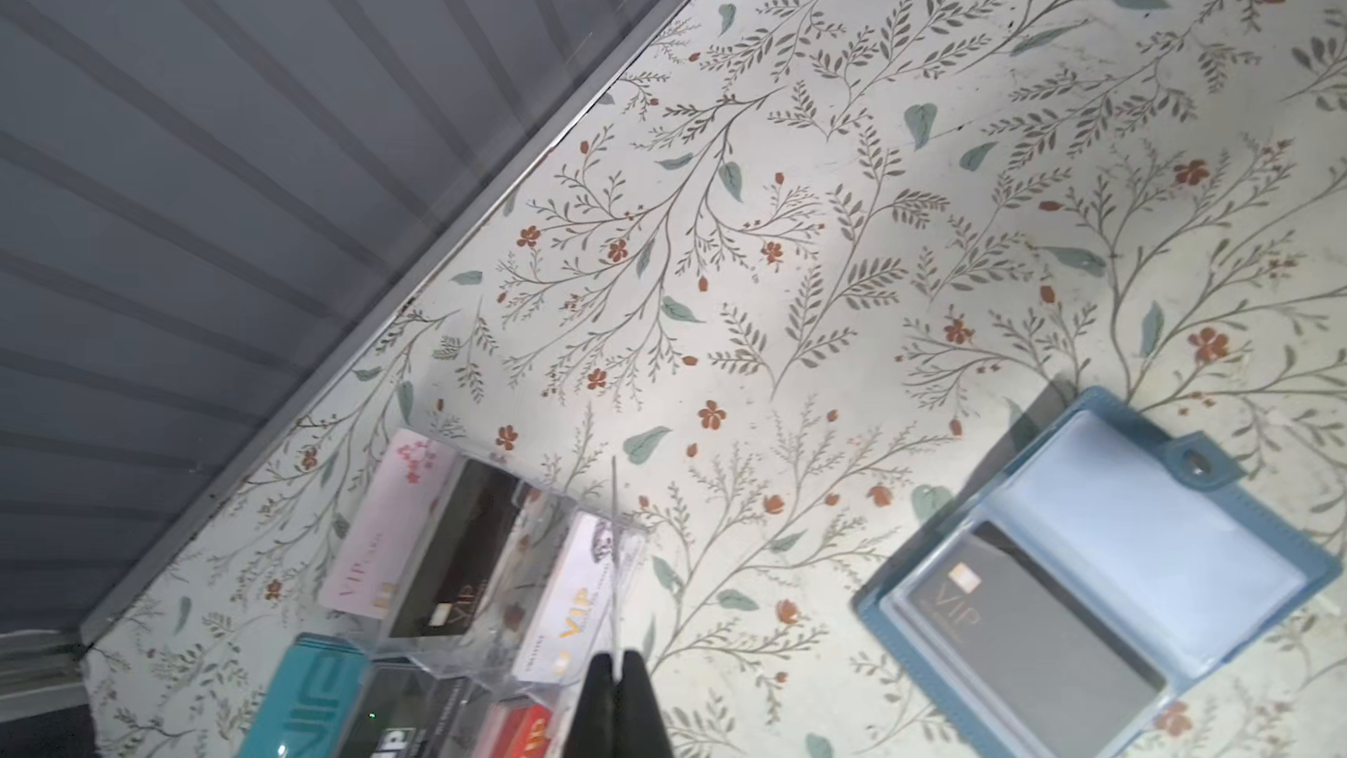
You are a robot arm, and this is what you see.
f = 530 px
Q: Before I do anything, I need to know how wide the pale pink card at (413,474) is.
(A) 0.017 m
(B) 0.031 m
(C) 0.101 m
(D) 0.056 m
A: (B) 0.031 m
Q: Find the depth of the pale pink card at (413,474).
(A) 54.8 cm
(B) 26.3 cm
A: (B) 26.3 cm
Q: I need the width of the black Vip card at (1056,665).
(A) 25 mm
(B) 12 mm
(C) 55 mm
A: (C) 55 mm
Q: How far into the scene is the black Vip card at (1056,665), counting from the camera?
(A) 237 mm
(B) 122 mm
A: (A) 237 mm
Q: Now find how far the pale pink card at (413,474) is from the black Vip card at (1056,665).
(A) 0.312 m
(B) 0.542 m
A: (A) 0.312 m
